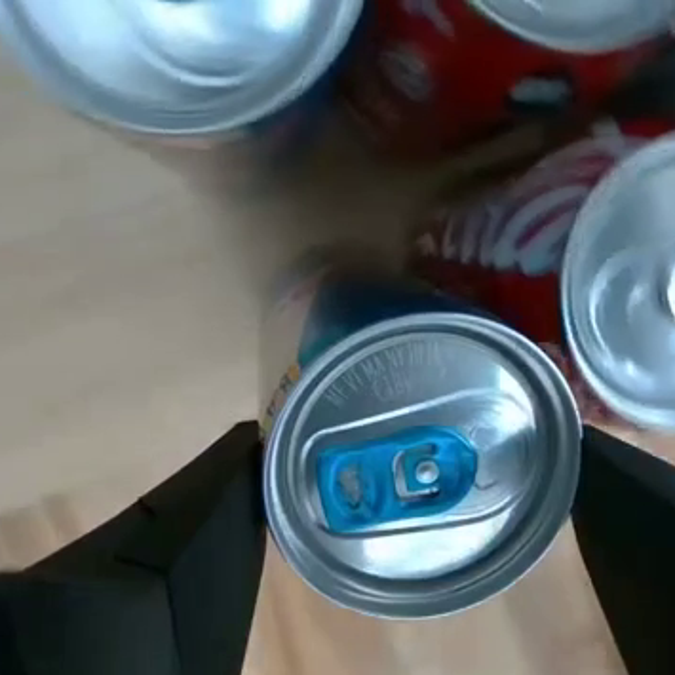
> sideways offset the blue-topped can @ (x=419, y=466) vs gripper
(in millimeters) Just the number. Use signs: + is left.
4
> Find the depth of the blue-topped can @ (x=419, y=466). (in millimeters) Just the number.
95
